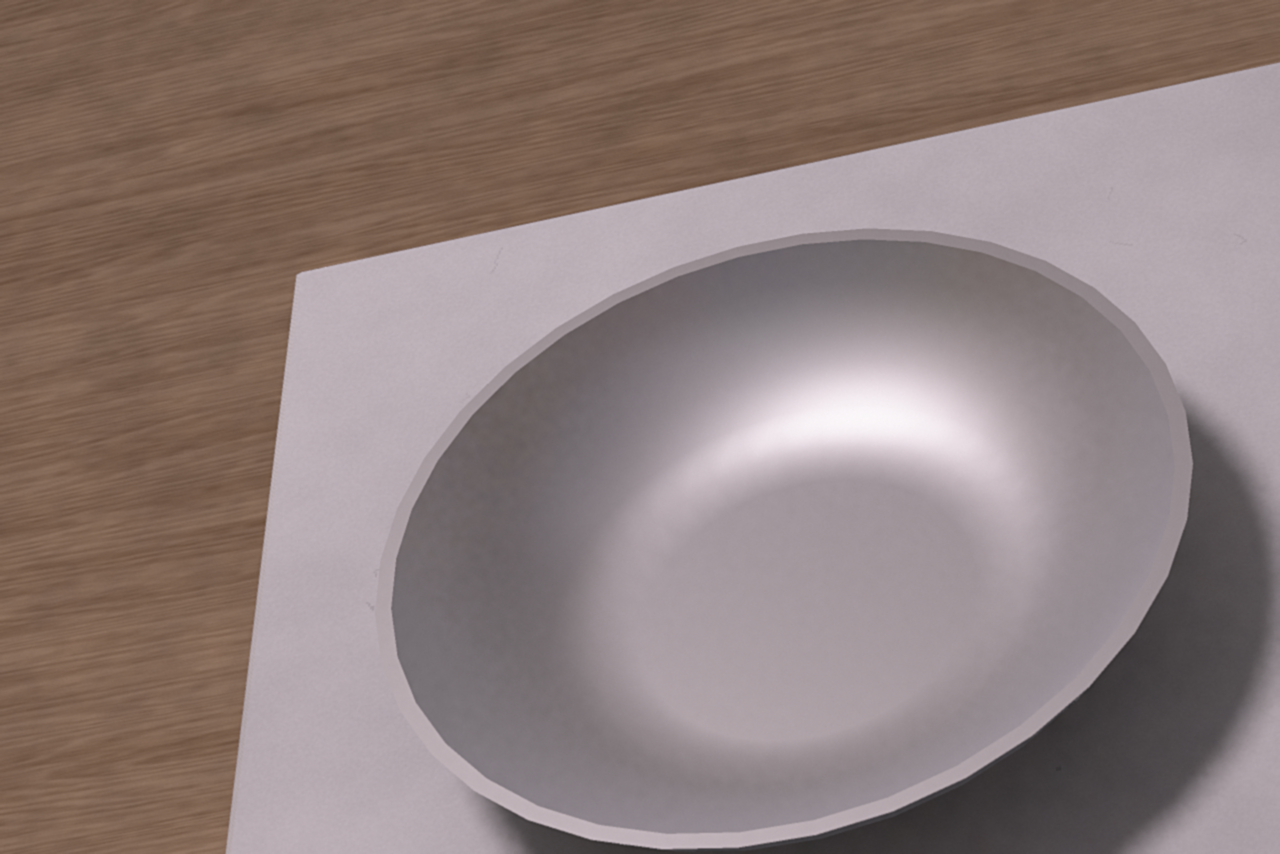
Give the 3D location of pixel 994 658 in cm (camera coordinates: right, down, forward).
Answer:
(6.1, 4.0, 57.5)

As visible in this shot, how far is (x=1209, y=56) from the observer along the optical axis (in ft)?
6.929

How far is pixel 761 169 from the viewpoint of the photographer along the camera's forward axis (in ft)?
7.075

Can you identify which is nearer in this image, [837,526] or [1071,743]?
[1071,743]

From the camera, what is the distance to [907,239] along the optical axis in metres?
0.621

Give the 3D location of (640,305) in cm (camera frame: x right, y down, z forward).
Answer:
(0.0, -2.3, 63.2)

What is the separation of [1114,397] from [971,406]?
34 millimetres

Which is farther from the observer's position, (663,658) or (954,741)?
(663,658)

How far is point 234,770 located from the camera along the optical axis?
1.905 meters

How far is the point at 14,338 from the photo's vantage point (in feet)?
7.383

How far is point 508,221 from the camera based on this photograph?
2191 millimetres

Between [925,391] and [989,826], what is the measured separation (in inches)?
3.83

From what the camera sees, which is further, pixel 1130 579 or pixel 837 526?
pixel 837 526

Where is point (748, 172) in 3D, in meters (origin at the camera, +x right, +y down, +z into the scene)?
(0.070, -0.164, 2.158)

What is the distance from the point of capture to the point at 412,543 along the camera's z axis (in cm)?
60.3

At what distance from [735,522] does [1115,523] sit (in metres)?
0.076

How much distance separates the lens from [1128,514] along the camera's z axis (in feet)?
1.881

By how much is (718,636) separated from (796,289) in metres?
0.073

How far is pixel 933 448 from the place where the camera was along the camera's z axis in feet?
2.016

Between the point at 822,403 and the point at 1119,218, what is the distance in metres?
0.074

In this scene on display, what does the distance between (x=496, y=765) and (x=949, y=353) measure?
0.120 m
